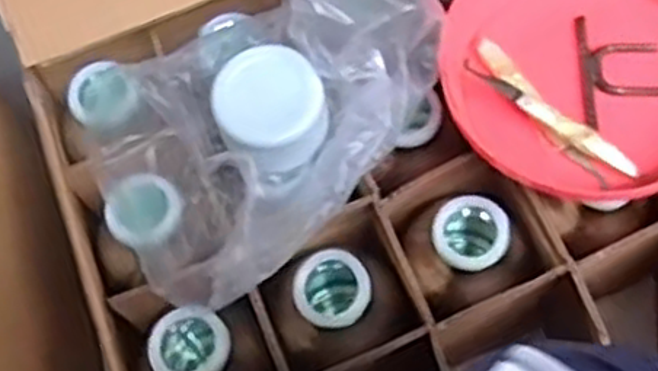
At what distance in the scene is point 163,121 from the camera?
735mm

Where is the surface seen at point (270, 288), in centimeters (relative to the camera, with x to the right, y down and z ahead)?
(-4.6, 8.2, 75.7)

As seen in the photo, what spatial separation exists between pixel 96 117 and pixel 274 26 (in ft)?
0.535

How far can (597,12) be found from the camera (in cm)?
76.8

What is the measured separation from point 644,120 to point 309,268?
28.6 centimetres

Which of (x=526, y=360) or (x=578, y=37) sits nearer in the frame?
(x=526, y=360)

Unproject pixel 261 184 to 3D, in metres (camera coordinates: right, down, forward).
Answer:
(-0.052, -0.001, 0.732)

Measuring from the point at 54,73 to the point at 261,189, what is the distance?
244 mm

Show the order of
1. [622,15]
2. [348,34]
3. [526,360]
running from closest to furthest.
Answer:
[526,360], [348,34], [622,15]

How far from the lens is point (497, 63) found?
2.498ft

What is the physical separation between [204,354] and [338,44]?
0.827 feet

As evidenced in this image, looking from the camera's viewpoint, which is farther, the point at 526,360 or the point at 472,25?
the point at 472,25

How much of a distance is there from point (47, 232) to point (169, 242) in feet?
0.502

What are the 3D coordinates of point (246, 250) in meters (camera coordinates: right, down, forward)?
(-0.059, 0.047, 0.688)

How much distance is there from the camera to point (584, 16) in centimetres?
77.2

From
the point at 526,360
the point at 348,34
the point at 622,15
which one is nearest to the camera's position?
the point at 526,360

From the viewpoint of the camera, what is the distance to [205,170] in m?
0.743

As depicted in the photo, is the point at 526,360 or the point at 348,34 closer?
the point at 526,360

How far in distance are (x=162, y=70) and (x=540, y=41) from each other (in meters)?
0.311

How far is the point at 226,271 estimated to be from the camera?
26.79 inches

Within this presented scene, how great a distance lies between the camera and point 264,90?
72.1 centimetres

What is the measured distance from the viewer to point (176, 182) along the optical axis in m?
0.756

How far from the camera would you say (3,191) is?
78.5 cm
